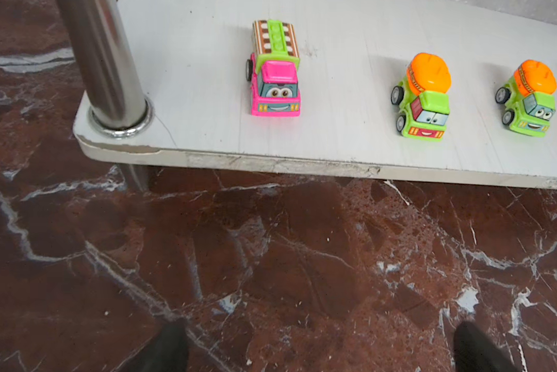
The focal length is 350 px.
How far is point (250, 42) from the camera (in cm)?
24.6
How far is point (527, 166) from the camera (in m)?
0.26
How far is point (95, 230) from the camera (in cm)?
21.4
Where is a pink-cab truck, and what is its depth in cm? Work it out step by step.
Position in the image: (273, 63)
Opposite edges: (271, 19), (274, 115)
Span in the image = √((274 − 271)² + (115 − 19)²) = 96 px
Actual span ≈ 5.4 cm
Depth = focal length × actual span ÷ span in the image = 350 × 5.4 ÷ 96 = 19.7 cm
